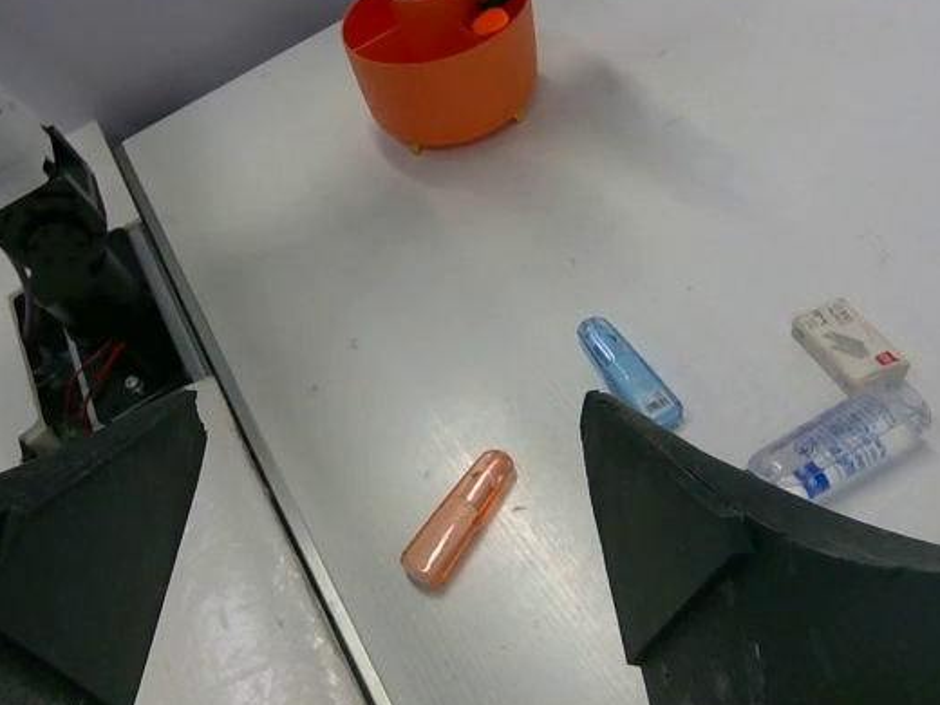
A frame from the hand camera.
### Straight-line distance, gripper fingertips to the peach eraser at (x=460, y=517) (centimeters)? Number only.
25.3

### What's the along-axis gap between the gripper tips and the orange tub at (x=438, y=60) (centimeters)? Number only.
37.8

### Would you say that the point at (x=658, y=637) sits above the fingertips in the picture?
no

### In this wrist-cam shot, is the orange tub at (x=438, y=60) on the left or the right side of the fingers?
right

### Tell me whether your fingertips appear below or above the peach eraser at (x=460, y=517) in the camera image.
above

